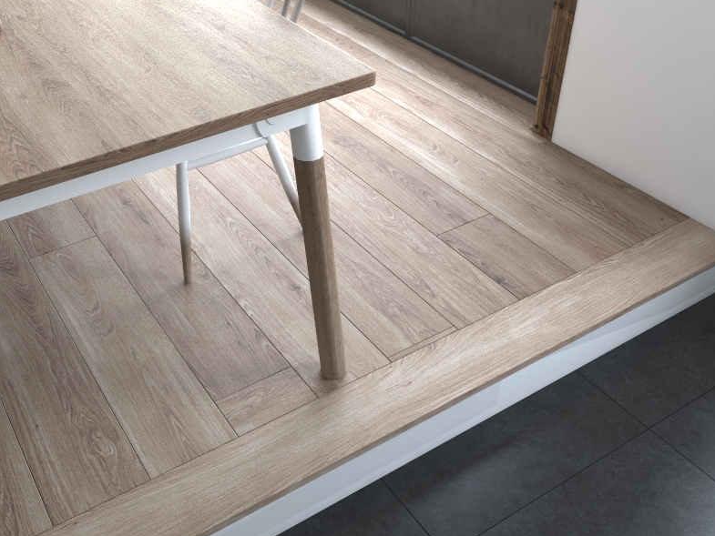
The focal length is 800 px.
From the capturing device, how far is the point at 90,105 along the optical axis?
4.19 ft

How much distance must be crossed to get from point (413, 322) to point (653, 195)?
0.93 metres

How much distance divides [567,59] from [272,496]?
1.65 meters

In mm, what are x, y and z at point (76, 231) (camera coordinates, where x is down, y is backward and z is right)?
(-103, -2254, -811)

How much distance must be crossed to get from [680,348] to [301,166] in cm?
120

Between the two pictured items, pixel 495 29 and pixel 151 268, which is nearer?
pixel 151 268

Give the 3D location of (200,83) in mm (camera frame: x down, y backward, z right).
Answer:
(-317, -1346, -269)

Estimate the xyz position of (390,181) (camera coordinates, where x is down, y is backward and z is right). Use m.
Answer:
(-0.27, -2.50, 0.10)

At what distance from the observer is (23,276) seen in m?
2.09

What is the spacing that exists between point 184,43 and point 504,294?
3.45 feet

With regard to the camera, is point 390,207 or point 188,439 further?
point 390,207

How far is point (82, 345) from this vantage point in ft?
6.23

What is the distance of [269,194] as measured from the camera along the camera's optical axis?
2430 millimetres

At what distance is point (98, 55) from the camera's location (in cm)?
143

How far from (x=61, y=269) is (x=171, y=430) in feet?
2.19

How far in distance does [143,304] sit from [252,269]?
0.30 metres

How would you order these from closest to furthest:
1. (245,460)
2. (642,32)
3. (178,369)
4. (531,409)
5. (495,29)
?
(245,460) < (178,369) < (531,409) < (642,32) < (495,29)

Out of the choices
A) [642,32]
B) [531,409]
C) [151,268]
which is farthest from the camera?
[642,32]

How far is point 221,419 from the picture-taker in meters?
1.74

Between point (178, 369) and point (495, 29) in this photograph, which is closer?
point (178, 369)

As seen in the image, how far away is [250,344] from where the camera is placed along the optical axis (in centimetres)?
192

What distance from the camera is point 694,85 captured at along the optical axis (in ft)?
7.27

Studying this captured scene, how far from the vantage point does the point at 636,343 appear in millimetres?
2175
